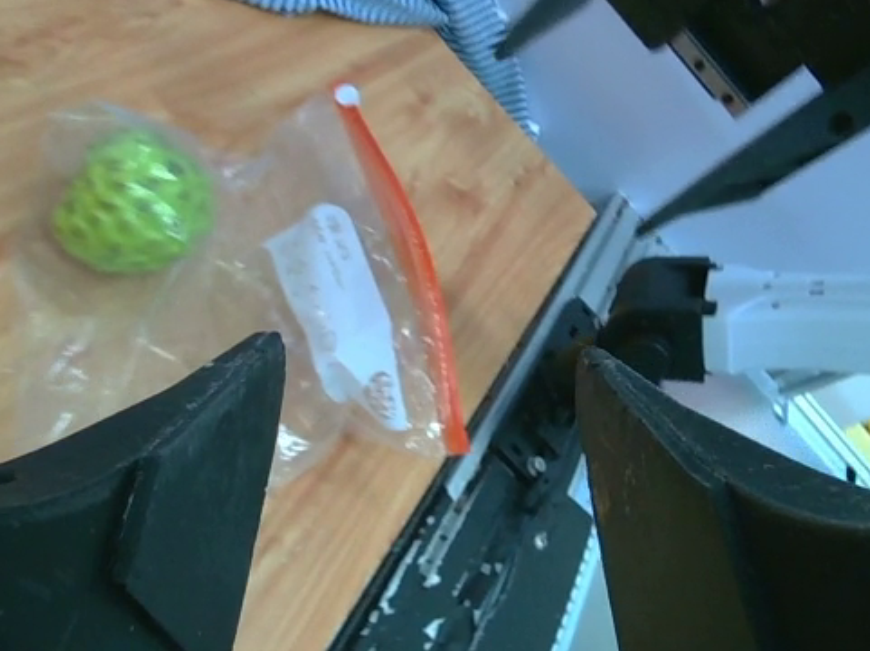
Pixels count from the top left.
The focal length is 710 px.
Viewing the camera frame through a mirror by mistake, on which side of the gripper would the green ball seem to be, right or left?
right
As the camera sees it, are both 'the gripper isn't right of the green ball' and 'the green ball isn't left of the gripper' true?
no
